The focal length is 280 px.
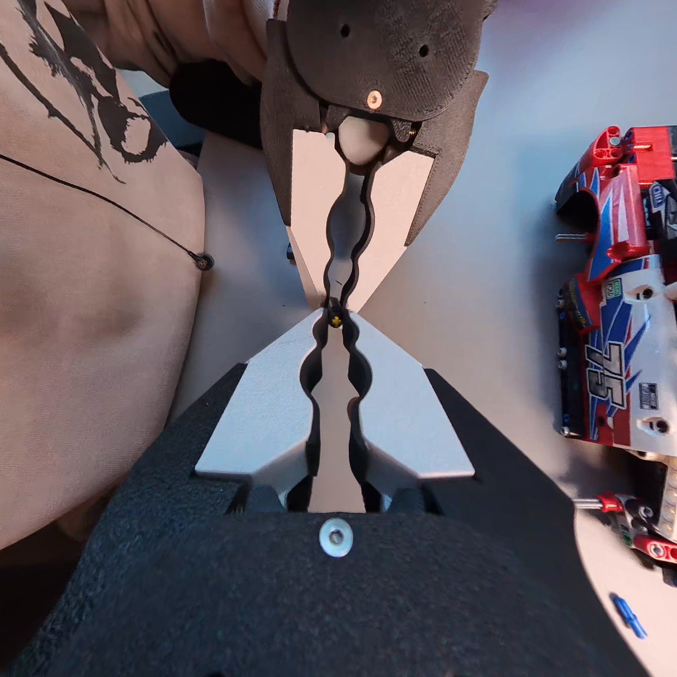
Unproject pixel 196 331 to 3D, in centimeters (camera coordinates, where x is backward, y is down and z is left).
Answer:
(-22.5, -0.6, 11.2)

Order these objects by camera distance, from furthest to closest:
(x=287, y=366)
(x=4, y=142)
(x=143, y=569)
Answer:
1. (x=4, y=142)
2. (x=287, y=366)
3. (x=143, y=569)

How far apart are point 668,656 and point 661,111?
0.341 meters

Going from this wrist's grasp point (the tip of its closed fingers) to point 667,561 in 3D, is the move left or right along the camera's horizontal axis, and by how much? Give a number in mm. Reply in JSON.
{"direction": "right", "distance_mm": 166}

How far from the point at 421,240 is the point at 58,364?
0.242 m

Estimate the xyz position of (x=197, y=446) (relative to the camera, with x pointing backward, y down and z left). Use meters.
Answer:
(-0.069, 0.026, 0.034)

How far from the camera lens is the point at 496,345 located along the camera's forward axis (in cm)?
19.0

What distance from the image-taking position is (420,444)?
7.0 centimetres

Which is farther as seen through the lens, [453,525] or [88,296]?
[88,296]

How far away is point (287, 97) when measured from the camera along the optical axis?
0.383 feet

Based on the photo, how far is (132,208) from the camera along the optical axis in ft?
0.653

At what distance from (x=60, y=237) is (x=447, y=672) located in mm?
233

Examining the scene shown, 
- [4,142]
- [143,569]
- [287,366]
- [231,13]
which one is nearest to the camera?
[143,569]

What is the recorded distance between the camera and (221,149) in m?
0.264

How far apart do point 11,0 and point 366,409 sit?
281 millimetres

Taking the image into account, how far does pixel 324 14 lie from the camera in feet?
0.335

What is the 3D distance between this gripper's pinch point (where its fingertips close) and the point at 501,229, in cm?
14.6

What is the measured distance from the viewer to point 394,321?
0.668ft

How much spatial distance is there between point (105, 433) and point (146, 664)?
18.2 centimetres

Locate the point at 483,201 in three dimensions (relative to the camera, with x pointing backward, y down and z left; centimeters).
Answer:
(-21.4, -10.3, -10.9)

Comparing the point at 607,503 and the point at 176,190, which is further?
the point at 176,190

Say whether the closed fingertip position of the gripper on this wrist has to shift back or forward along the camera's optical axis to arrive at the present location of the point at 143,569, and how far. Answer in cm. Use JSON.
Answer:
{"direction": "back", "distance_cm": 10.7}

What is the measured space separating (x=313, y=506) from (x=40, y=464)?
0.153 meters

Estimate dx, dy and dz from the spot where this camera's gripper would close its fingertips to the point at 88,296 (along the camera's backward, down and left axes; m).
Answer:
(-0.018, -0.011, 0.150)

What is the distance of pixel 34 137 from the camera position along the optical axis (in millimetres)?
152

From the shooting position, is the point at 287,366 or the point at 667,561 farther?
the point at 667,561

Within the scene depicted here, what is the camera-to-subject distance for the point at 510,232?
20.6cm
